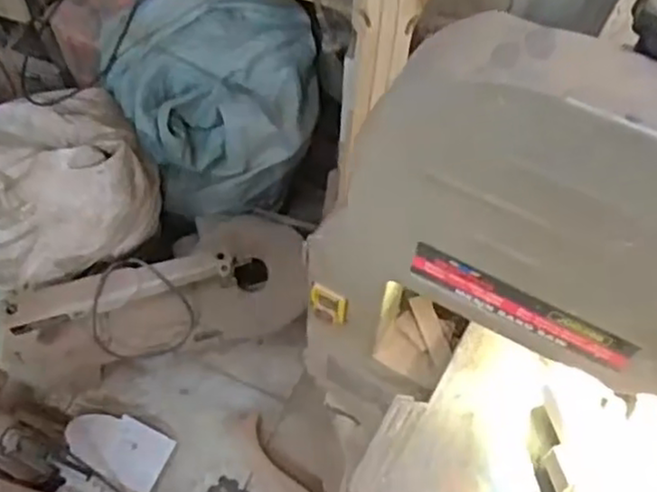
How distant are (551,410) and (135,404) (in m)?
1.004

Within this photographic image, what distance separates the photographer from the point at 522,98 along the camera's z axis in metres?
0.344

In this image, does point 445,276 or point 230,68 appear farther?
point 230,68

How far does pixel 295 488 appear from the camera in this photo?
1298mm

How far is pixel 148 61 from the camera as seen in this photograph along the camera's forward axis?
1.316 metres

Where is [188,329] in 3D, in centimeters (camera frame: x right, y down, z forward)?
(-27.0, 16.2, 132.7)

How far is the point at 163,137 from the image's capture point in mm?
1268

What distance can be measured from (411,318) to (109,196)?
67.5 cm

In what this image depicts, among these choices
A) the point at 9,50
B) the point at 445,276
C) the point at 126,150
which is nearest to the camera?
the point at 445,276

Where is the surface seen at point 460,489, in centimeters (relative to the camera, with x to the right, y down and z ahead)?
(10.9, 20.3, 58.8)

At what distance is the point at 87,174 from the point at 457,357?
0.751 m

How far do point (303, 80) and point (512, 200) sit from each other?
3.274ft

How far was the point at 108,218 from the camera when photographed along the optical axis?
1188 millimetres

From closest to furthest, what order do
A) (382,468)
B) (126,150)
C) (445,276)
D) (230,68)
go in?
1. (445,276)
2. (382,468)
3. (126,150)
4. (230,68)

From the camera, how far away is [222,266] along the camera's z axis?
125.1 centimetres

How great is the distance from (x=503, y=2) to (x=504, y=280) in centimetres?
86.9

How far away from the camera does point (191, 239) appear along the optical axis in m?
1.395

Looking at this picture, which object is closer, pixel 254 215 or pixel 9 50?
pixel 254 215

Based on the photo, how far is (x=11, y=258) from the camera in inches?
50.79

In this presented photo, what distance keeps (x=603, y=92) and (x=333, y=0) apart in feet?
2.689

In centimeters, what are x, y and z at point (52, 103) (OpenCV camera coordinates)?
(-50.5, -26.2, 124.7)

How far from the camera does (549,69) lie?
0.342 m
